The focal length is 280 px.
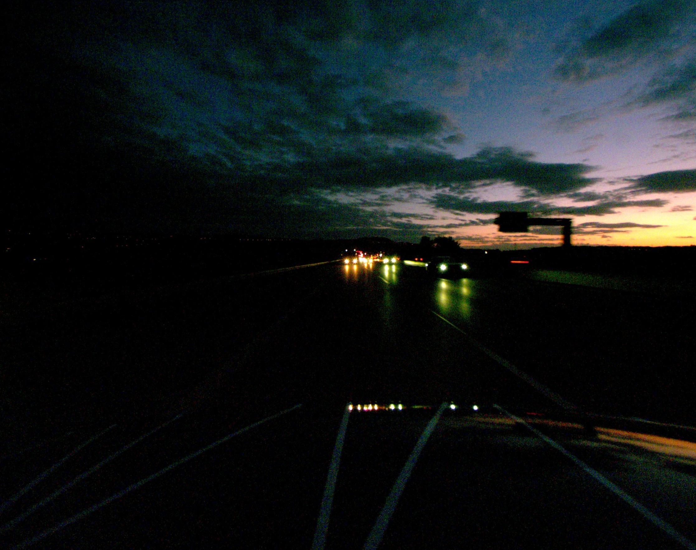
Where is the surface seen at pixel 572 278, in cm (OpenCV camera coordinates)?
(1034, 15, 1302)

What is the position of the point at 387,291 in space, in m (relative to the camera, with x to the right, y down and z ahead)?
(1.86, 0.76, 13.39)

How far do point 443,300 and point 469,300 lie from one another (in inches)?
36.3

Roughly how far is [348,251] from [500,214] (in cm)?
3313

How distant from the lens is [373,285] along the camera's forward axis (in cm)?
1630

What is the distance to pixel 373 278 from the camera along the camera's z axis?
20.7 metres

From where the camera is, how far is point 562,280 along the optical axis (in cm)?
1358

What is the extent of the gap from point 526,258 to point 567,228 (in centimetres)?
963

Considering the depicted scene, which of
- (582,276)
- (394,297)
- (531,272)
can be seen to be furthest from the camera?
(531,272)

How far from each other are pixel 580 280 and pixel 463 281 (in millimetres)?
5818

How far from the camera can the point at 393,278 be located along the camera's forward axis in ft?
68.6

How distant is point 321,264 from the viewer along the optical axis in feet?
171

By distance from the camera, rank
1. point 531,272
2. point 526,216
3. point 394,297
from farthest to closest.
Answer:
point 526,216, point 531,272, point 394,297

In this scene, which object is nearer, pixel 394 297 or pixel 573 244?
pixel 394 297

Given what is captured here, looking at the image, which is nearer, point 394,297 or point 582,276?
point 394,297

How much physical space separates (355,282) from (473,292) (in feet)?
25.4

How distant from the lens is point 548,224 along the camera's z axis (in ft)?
134

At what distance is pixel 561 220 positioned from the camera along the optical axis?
132 feet

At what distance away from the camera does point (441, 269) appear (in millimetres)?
22543

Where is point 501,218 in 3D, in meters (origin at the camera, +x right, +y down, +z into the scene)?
(21.99, -8.16, 40.20)

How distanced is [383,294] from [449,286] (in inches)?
162

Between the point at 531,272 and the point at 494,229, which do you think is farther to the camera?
the point at 494,229

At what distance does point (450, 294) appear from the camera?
1183 centimetres
